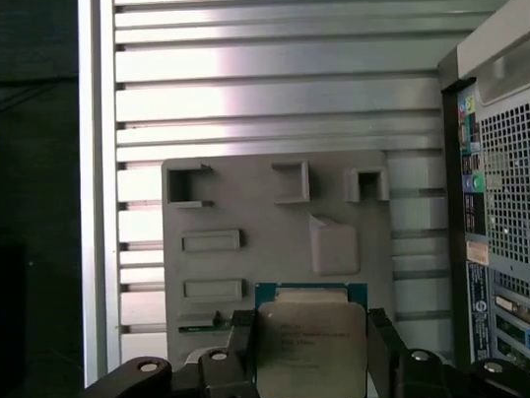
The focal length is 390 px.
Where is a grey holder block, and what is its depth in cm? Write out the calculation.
Position in the image: (334, 240)
Edge pixels: (311, 246), (357, 242)
Apparent size = sqrt((357 - 311)^2 + (246 - 242)^2) = 46 px
True size: about 2.7 cm
Distance = focal length * true size / apparent size = 390 * 2.7 / 46 = 22.9 cm
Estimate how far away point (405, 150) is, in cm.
38.7
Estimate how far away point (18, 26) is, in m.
1.264
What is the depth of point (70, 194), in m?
1.230
